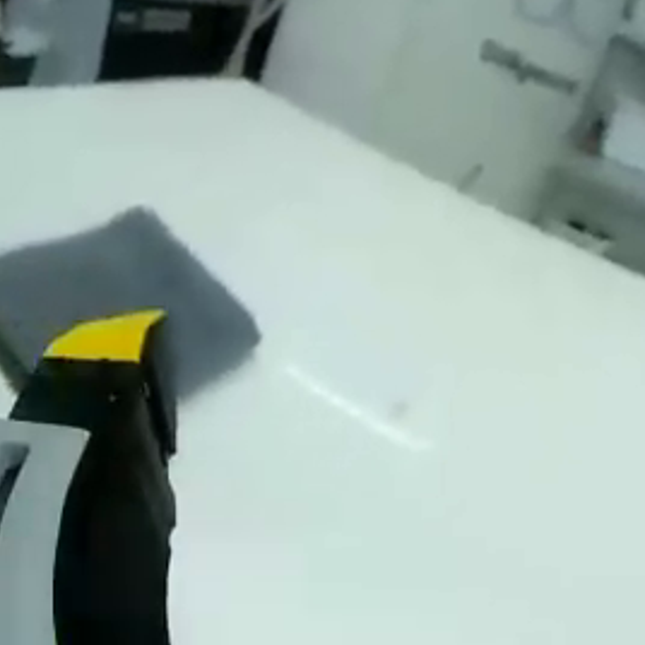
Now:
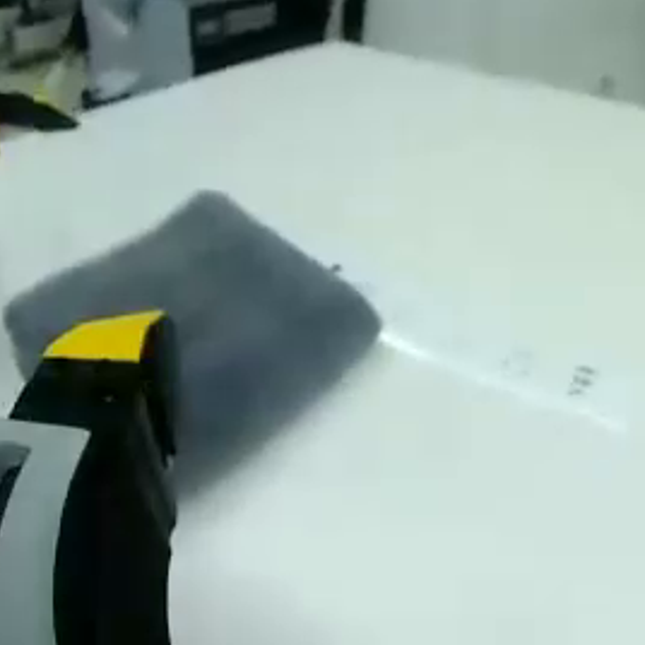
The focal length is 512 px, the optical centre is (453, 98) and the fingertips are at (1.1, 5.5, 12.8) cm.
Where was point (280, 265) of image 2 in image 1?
[196, 282]
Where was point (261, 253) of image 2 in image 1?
[182, 270]
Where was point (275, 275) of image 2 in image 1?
[191, 288]
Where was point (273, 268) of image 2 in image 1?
[190, 283]
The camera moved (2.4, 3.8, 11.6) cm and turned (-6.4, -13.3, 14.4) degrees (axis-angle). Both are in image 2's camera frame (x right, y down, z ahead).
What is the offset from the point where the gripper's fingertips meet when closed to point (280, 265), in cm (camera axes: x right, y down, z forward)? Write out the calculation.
Match in image 1: (196, 282)
Lens distortion: too large to triangulate
Estimated depth ≈ 29.3 cm
Right of the camera ≈ -10.8 cm
Down from the camera ≈ 10.4 cm
Offset = (right, down, depth) - fingertips = (-10.8, 10.4, 29.3) - (1.1, 5.5, 12.8) = (-11.9, 4.9, 16.5) cm
Between the fingers? no
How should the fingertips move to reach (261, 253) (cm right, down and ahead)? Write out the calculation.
Match in image 1: (182, 270)
Lens distortion: too large to triangulate
Estimated depth ≈ 29.8 cm
Right of the camera ≈ -12.2 cm
Down from the camera ≈ 9.9 cm
Offset = (right, down, depth) - fingertips = (-12.2, 9.9, 29.8) - (1.1, 5.5, 12.8) = (-13.3, 4.4, 17.0) cm
Between the fingers? no
